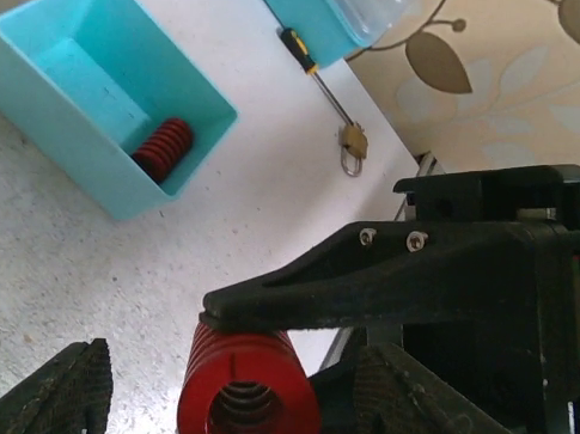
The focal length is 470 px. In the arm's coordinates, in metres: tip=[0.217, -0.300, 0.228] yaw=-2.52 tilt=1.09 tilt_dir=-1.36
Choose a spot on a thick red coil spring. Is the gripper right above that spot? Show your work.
Thick red coil spring: at (248, 408)
Where the gripper would land: (239, 369)
Error right in the image ≈ 0.011 m
Error up in the image ≈ -0.007 m
Image right, in the arm's axes = (cos(yaw), sin(yaw)) = (cos(-2.52), sin(-2.52)) = (-0.813, -0.582)
Image up, in the arm's axes = (-sin(yaw), cos(yaw)) = (0.582, -0.813)
Move = error right · image right + error up · image up = 0.011 · (-0.813, -0.582) + (-0.007) · (0.582, -0.813) = (-0.013, -0.001) m
Target = tip + move = (0.217, -0.300) + (-0.013, -0.001) = (0.204, -0.301) m
Distance to move = √((-0.013)² + (-0.001)²) = 0.013 m
Lined up (within 0.02 m)? 0.013 < 0.02, so yes
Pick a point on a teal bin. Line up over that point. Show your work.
Teal bin: at (86, 73)
Where the gripper would land: (239, 369)
Error right in the image ≈ 0.004 m
Error up in the image ≈ 0.247 m
Image right, in the arm's axes = (cos(yaw), sin(yaw)) = (cos(-2.52), sin(-2.52)) = (-0.813, -0.582)
Image up, in the arm's axes = (-sin(yaw), cos(yaw)) = (0.582, -0.813)
Move = error right · image right + error up · image up = 0.004 · (-0.813, -0.582) + 0.247 · (0.582, -0.813) = (0.141, -0.203) m
Target = tip + move = (0.217, -0.300) + (0.141, -0.203) = (0.358, -0.503) m
Distance to move = √(0.141² + (-0.203)²) = 0.247 m
Already lined up (within 0.02 m)? 0.247 ≥ 0.02, so no
